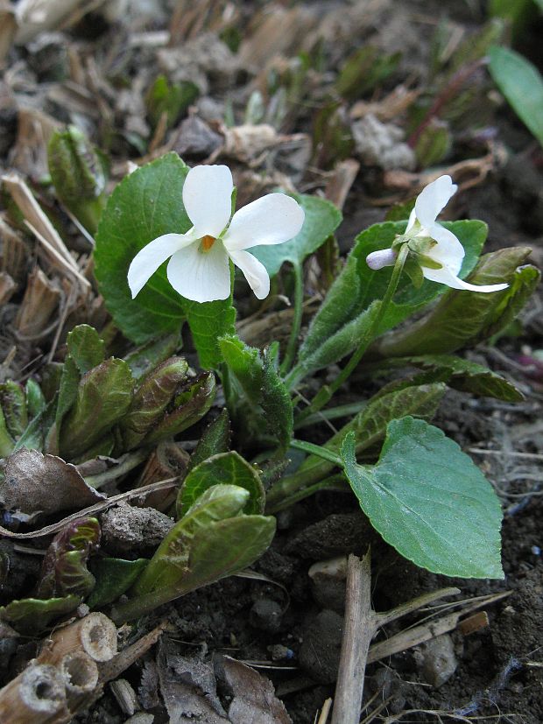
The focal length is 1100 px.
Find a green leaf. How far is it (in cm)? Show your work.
Location: (130, 235)
Opposite edges: (130, 174), (203, 367)
Span in pixels = √((203 - 130)² + (367 - 174)²) = 206 px
Physical span ≈ 2.8 cm
Depth = focal length · physical span / span in pixels = 1100 · 2.8 / 206 = 15.0 cm
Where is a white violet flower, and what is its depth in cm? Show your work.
Location: (217, 239)
Opposite edges: (130, 286), (292, 199)
Span in pixels = √((292 - 130)² + (286 - 199)²) = 184 px
Physical span ≈ 2.2 cm
Depth = focal length · physical span / span in pixels = 1100 · 2.2 / 184 = 13.2 cm
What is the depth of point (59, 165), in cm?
16.6
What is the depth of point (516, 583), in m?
0.150
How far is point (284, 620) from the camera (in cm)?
14.6
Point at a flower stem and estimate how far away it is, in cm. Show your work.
Location: (362, 344)
Opposite edges: (299, 426), (407, 248)
Span in pixels = √((407 - 299)² + (426 - 248)²) = 208 px
Physical span ≈ 2.8 cm
Depth = focal length · physical span / span in pixels = 1100 · 2.8 / 208 = 14.8 cm
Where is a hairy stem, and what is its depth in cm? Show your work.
Location: (295, 319)
Opposite edges: (285, 373), (301, 265)
Span in pixels = √((301 - 285)² + (373 - 265)²) = 109 px
Physical span ≈ 1.6 cm
Depth = focal length · physical span / span in pixels = 1100 · 1.6 / 109 = 16.1 cm
